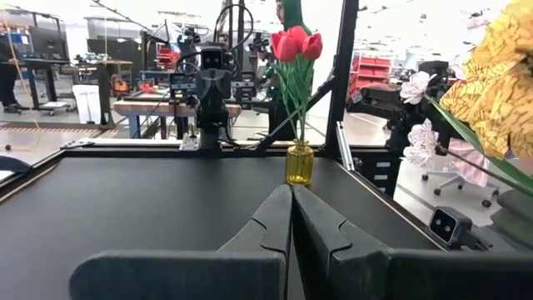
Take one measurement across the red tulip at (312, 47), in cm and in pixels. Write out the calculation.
Actual span ≈ 3.8 cm
Opposite edges: (312, 35), (312, 60)
Apparent span = 60 - 35 = 25 px
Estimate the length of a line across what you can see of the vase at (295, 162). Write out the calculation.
Actual span ≈ 5.9 cm
Opposite edges: (285, 162), (312, 163)
Apparent span = √((312 - 285)² + (163 - 162)²) = 27 px
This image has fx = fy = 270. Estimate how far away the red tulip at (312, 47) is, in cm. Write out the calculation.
Depth = focal length × actual span / apparent span = 270 × 3.8 / 25 = 41.0 cm
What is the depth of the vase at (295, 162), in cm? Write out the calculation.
Depth = focal length × actual span / apparent span = 270 × 5.9 / 27 = 59.0 cm
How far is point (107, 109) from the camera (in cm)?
442.0
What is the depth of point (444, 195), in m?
2.535
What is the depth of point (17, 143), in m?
3.353
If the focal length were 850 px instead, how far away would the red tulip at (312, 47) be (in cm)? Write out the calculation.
Depth = focal length × actual span / apparent span = 850 × 3.8 / 25 = 129.2 cm
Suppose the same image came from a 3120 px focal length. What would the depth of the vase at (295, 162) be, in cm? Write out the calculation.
Depth = focal length × actual span / apparent span = 3120 × 5.9 / 27 = 681.8 cm
